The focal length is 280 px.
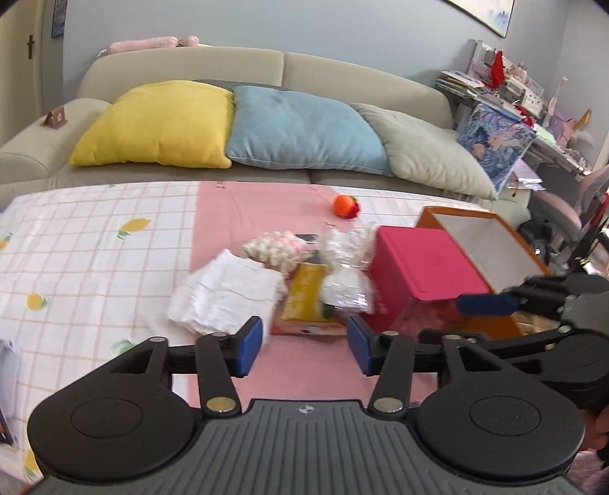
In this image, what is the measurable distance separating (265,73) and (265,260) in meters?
1.057

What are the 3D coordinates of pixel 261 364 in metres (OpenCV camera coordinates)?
(-0.050, 0.123, 0.298)

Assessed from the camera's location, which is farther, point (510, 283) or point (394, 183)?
point (394, 183)

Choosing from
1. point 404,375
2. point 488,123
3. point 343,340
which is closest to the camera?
point 404,375

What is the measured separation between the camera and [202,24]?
0.955 m

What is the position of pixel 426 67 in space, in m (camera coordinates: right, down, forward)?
(0.714, -1.100, 1.301)

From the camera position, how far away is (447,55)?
48.94 inches

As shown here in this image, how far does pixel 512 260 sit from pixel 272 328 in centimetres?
45.5

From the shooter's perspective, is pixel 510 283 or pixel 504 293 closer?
pixel 504 293

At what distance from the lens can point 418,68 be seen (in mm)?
1300

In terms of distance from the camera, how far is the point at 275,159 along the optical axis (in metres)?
0.618

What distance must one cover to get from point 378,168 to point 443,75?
4.028 ft

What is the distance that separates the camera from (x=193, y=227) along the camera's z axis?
446 millimetres

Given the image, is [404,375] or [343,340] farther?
[343,340]

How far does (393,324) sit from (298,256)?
0.517 feet

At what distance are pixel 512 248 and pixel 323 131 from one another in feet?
1.639

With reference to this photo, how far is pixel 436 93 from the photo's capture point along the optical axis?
1282 millimetres

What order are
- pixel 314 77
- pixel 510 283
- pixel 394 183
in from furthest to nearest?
pixel 314 77
pixel 394 183
pixel 510 283

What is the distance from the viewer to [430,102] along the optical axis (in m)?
1.283

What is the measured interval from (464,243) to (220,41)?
53.13 inches

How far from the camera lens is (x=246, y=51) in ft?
3.317

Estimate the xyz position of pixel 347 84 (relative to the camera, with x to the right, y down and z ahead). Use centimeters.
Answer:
(19.4, -79.7, 115.6)

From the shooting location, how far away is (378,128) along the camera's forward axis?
766mm
